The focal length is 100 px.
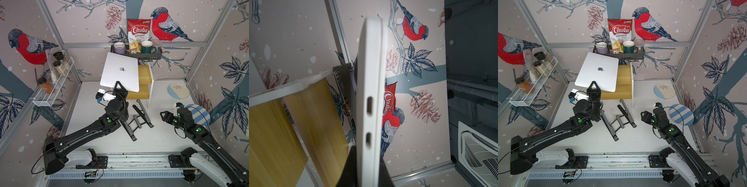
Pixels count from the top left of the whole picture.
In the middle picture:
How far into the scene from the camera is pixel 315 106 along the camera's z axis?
0.741 feet

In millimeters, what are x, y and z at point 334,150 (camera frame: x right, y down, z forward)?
(-105, 139, 272)

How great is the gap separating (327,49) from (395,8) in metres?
0.384

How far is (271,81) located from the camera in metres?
0.494

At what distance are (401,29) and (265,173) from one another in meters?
0.700

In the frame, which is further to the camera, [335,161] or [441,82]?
[441,82]

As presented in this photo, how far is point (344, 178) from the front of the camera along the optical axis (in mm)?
60

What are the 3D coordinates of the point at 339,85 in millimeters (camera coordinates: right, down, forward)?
(-130, -27, 393)

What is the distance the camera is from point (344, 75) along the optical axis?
383 millimetres

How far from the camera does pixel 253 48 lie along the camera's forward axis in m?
0.443

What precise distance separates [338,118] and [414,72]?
1.533 feet

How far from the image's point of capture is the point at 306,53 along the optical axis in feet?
1.639

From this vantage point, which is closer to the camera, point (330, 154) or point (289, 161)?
point (330, 154)

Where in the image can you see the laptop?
(370, 81)

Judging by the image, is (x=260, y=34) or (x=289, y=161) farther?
(x=260, y=34)

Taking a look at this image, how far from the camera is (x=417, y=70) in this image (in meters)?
0.606

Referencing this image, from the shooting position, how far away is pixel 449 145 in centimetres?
75.5

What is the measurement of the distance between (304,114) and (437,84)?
0.680 meters
